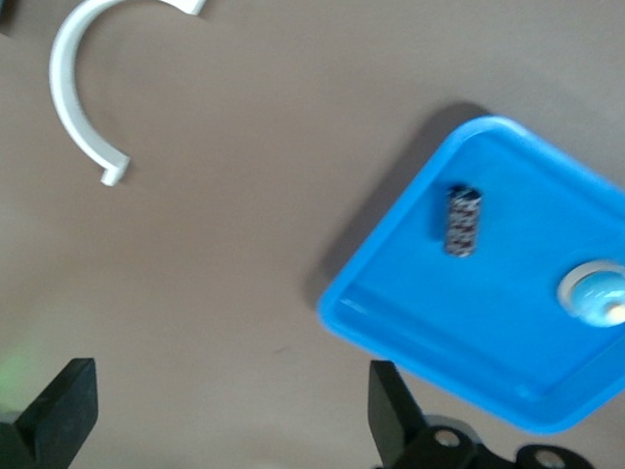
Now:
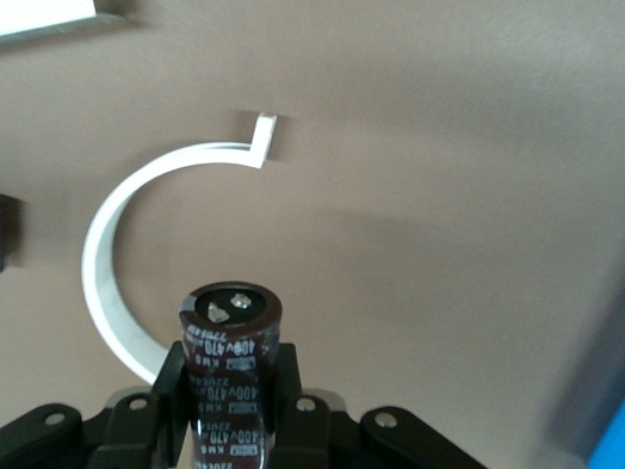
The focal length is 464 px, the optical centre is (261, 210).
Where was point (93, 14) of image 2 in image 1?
out of view
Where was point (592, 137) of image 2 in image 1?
[391, 70]
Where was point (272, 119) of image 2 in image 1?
out of view
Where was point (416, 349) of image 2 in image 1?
[257, 179]
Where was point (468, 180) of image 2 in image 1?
[315, 73]
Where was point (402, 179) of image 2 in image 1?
[276, 58]
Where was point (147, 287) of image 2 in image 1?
[94, 79]
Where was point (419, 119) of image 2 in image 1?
[296, 22]
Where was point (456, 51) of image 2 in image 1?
out of view
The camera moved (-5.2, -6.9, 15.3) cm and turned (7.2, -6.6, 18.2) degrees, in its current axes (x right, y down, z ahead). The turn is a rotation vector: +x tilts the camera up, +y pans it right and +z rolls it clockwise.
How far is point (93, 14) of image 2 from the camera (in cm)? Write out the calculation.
Match in image 1: out of view, so can't triangulate
Depth ~ 20.0 cm
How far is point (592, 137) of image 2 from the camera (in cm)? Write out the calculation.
Match in image 1: (391, 70)
Lens distortion: small
With the camera's turn undone = (391, 70) rotated by (-7.2, 6.6, -18.2) degrees = (402, 86)
Parallax in x = 402 - 592 = -190 px
Pixels from centre = 402 - 261 = 141 px
Depth = (focal length * move right - pixels from centre * move ahead) / parallax = (464 * (-5.2) - 141 * 15.3) / (-190) = (-2412.8 - 2157.3) / (-190) = -4570.1 / (-190) = 24.1 cm
